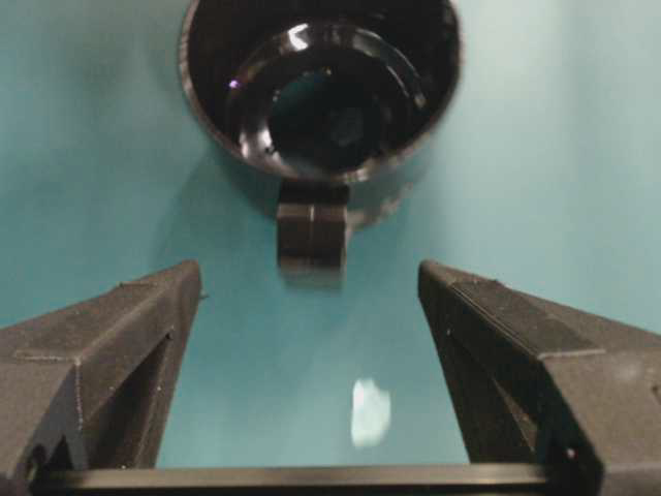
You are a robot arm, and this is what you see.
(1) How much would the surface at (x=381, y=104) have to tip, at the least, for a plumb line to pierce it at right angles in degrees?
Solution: 21
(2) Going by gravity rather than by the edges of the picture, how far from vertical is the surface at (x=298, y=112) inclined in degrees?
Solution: 89
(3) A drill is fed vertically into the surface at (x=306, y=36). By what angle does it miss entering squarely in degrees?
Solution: 32
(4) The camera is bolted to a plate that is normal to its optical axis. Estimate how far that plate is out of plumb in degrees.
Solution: 77
